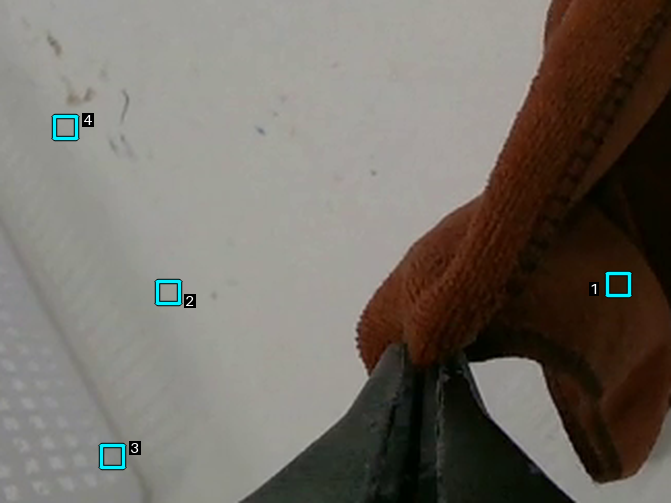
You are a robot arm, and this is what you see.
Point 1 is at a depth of 8 inches.
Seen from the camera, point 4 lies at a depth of 17 inches.
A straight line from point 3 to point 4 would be 7 inches long.
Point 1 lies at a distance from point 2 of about 10 inches.
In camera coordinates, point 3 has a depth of 16 inches.
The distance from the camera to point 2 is 16 inches.
